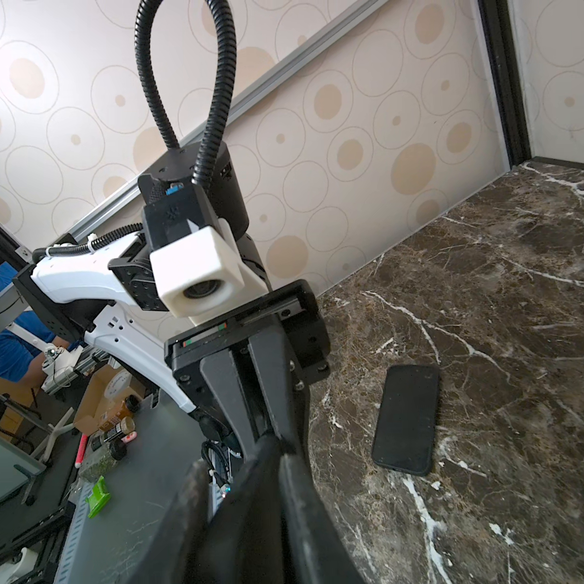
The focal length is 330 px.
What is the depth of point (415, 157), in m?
0.73
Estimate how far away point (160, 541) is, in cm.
6.3
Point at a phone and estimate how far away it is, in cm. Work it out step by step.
Pixel: (403, 441)
Endpoints: (400, 470), (411, 365)
Size in the image = √((411 - 400)² + (470 - 365)²) = 106 px
True size ≈ 14.6 cm
Depth = focal length · true size / size in the image = 330 · 14.6 / 106 = 45.5 cm
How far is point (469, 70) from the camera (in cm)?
66.8
